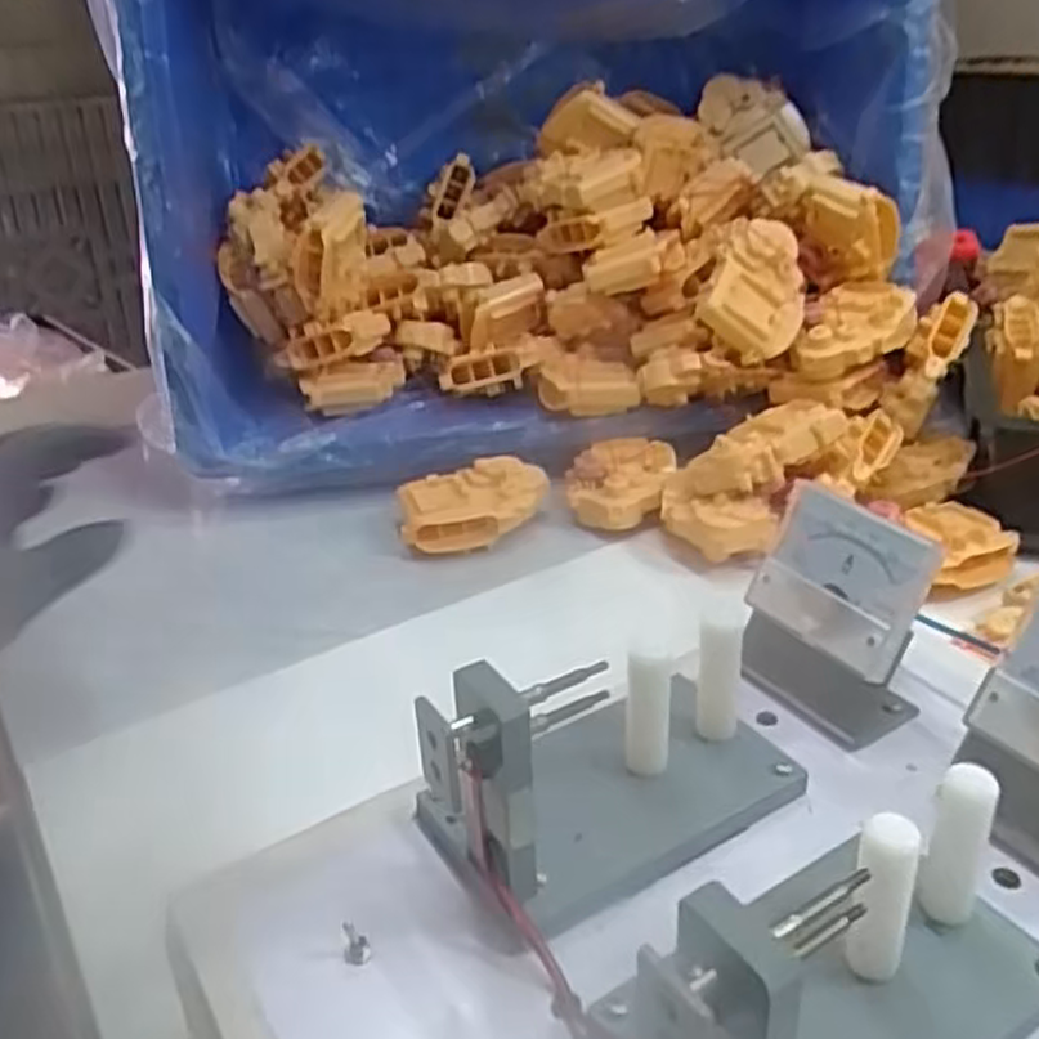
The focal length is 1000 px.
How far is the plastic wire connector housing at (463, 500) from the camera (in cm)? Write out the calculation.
Endpoints: (399, 529), (548, 482)
True size ≈ 10.5 cm
Apparent size = √((548 - 399)² + (529 - 482)²) = 156 px
Depth = focal length × true size / apparent size = 1000 × 10.5 / 156 = 67.3 cm
